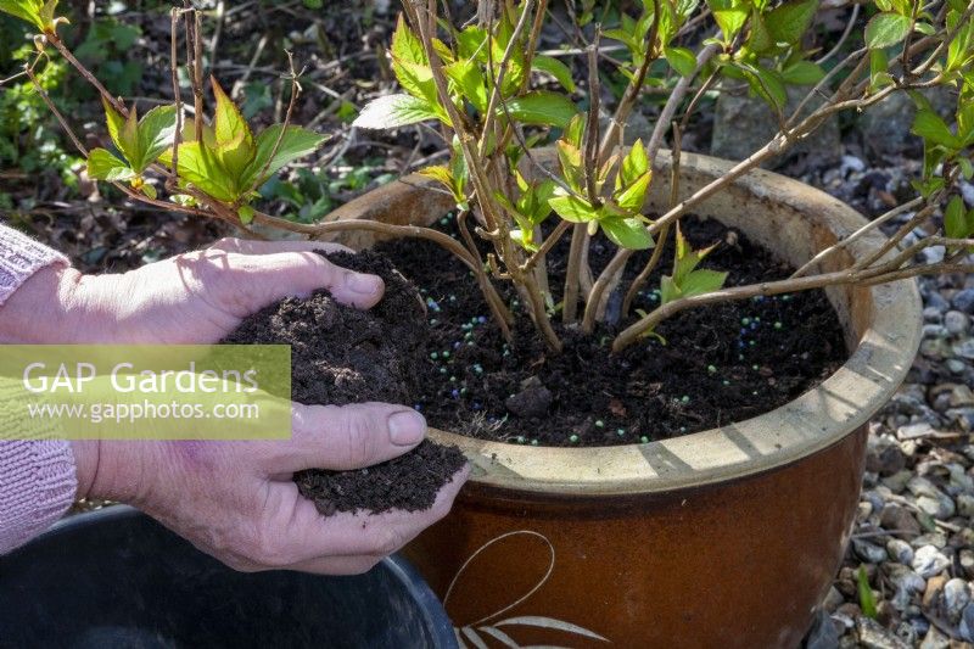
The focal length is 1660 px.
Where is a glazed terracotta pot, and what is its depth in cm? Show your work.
Position in the image: (673, 496)
Edges: (464, 642), (907, 281)
Apparent span = √((907 − 464)² + (642 − 281)²) = 571 px
Actual span ≈ 37.0 cm
Distance = focal length × actual span / apparent span = 1660 × 37.0 / 571 = 107.6 cm
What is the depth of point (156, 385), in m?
1.014
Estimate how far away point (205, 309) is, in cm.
104.4
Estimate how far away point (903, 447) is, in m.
1.521
